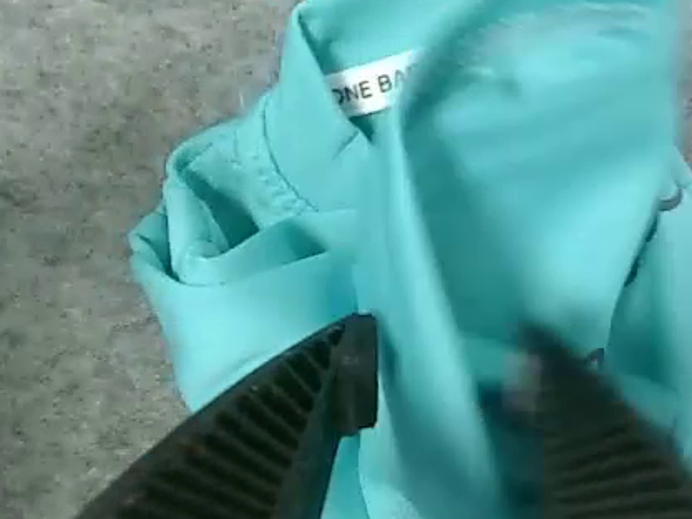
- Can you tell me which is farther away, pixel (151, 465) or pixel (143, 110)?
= pixel (143, 110)
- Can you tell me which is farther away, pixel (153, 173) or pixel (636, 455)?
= pixel (153, 173)
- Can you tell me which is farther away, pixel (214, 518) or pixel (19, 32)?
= pixel (19, 32)
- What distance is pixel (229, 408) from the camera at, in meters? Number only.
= 0.106
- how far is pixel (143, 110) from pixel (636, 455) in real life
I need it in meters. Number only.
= 0.130
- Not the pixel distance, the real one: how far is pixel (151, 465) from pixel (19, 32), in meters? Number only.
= 0.120
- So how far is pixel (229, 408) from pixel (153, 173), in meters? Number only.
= 0.085
